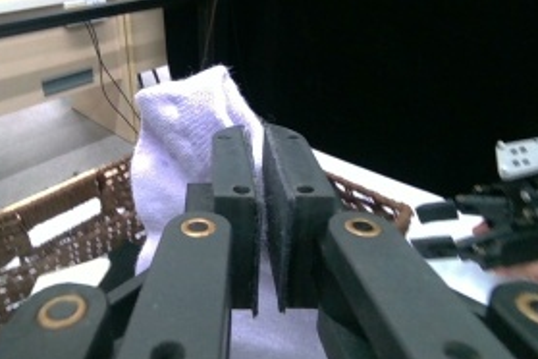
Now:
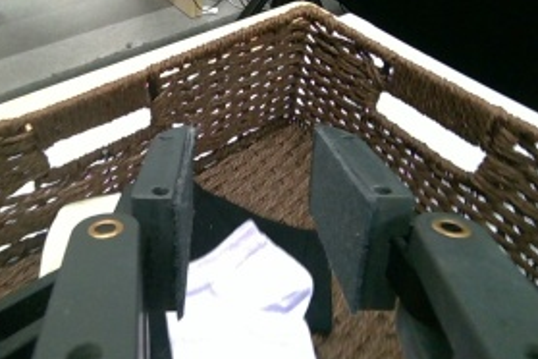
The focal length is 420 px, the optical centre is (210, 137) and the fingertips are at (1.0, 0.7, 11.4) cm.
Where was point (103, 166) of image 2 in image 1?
[68, 244]
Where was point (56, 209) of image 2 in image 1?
[35, 279]
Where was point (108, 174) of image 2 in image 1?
[73, 250]
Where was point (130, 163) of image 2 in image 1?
[88, 240]
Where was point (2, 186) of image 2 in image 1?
out of view
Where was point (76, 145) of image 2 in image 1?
[48, 228]
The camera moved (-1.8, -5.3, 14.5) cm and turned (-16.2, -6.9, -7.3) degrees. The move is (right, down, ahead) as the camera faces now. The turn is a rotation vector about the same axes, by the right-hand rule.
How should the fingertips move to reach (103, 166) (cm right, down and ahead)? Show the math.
In image 1: (68, 244)
Lens distortion: small
Corrected for the turn = (68, 244) rotated by (16.2, 6.9, 7.3) degrees = (121, 107)
Shift in y = 107 − 166 = -59 px
Pixels from centre = 107 − 137 = -30 px
Depth = (focal length × move down − pixels from centre × move ahead) ÷ shift = (420 × (-5.3) − (-30) × 14.5) ÷ (-59) = (-2226 − (-435)) ÷ (-59) = -1791 ÷ (-59) = 30.4 cm
Right of the camera = (x − centre x) × depth ÷ focal length = (103 − 210) × 30.4 ÷ 420 = -7.7 cm
Down from the camera = (y − centre y) × depth ÷ focal length = (166 − 137) × 30.4 ÷ 420 = 2.1 cm
From the fingertips = (right, down, depth) − fingertips = (-7.7, 2.1, 30.4) − (1.0, 0.7, 11.4) = (-8.7, 1.4, 19.0) cm
Between the fingers? no
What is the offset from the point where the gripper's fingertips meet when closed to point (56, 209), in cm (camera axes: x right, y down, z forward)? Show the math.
In image 1: (35, 279)
Lens distortion: small
Corrected for the turn = (35, 279) rotated by (16.2, 6.9, 7.3) degrees = (90, 134)
Shift in y = 134 − 209 = -75 px
Pixels from centre = 134 − 137 = -3 px
Depth = (focal length × move down − pixels from centre × move ahead) ÷ shift = (420 × (-5.3) − (-3) × 14.5) ÷ (-75) = (-2226 − (-43.5)) ÷ (-75) = -2182.5 ÷ (-75) = 29.1 cm
Right of the camera = (x − centre x) × depth ÷ focal length = (56 − 210) × 29.1 ÷ 420 = -10.7 cm
Down from the camera = (y − centre y) × depth ÷ focal length = (209 − 137) × 29.1 ÷ 420 = 5.0 cm
From the fingertips = (right, down, depth) − fingertips = (-10.7, 5.0, 29.1) − (1.0, 0.7, 11.4) = (-11.7, 4.3, 17.7) cm
Between the fingers? no
